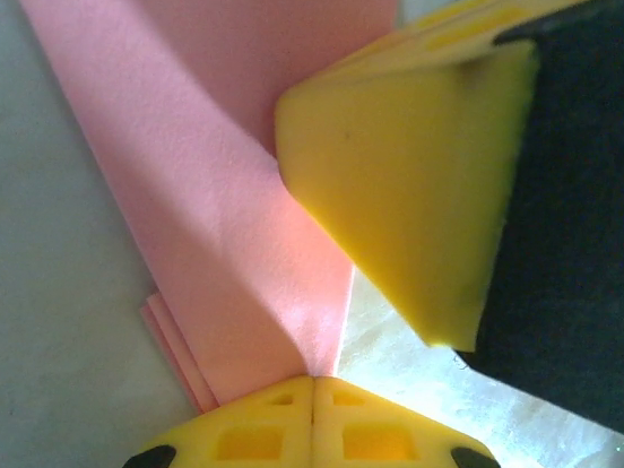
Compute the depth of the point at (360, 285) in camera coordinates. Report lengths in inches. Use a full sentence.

Looking through the camera, the point at (360, 285) is about 3.6 in away.

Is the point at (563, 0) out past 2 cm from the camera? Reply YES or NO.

YES

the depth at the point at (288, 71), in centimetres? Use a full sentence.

In this image, the depth of the point at (288, 71) is roughly 6.6 cm.

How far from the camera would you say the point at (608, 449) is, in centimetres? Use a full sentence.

The distance between the lens and the point at (608, 449) is 24.6 cm.

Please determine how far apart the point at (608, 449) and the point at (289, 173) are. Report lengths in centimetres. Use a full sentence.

The straight-line distance between the point at (608, 449) and the point at (289, 173) is 27.9 cm.

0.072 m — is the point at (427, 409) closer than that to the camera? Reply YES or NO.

NO

